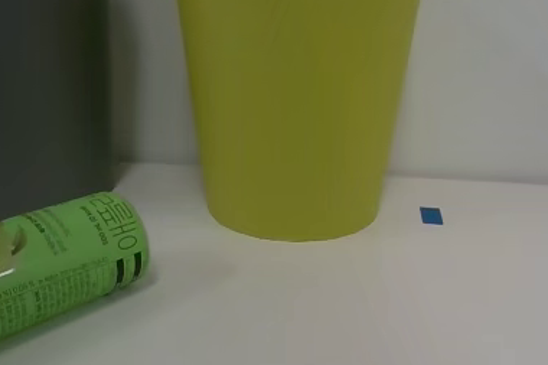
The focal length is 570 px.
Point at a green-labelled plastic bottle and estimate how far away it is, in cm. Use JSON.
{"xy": [32, 267], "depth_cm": 31.0}
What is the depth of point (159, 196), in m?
0.53
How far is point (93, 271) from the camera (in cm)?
33.8
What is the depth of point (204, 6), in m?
0.39
